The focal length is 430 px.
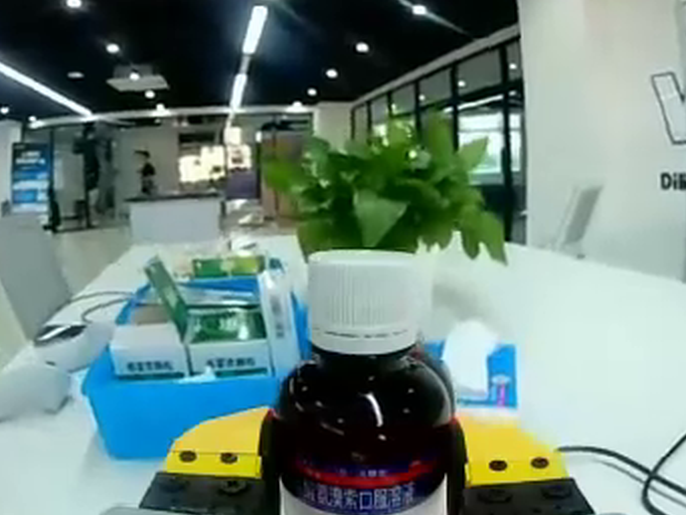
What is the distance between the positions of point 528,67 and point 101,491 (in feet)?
11.441

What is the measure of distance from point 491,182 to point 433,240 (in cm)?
402.2

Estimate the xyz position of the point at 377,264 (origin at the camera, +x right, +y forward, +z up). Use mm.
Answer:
(8, 96, -2)

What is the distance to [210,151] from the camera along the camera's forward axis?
18.669ft

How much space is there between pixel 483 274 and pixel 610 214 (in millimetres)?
2200

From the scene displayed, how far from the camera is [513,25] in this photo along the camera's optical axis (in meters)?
3.659

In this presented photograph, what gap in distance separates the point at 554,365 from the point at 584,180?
2.538m

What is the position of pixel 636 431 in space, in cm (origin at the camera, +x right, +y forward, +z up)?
(25.5, 29.3, -16.5)

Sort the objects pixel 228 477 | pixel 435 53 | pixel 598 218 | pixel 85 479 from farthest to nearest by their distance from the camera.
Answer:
pixel 435 53
pixel 598 218
pixel 85 479
pixel 228 477

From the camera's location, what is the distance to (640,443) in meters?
0.275

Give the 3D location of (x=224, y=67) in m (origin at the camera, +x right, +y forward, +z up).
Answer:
(-1.686, 5.313, 2.573)

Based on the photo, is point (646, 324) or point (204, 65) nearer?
point (646, 324)

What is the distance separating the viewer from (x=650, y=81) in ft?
6.516

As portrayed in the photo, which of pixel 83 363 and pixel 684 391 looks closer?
pixel 684 391

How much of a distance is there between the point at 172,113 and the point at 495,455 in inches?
247.00

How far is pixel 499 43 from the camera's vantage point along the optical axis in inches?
153.02

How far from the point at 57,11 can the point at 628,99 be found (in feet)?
17.045

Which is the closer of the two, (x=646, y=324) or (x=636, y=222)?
(x=646, y=324)

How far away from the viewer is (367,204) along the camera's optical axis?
557 millimetres

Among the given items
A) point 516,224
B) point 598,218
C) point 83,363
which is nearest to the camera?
point 83,363

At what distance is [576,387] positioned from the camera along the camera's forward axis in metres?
0.394

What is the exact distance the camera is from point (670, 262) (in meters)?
2.048

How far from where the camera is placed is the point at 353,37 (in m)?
4.453
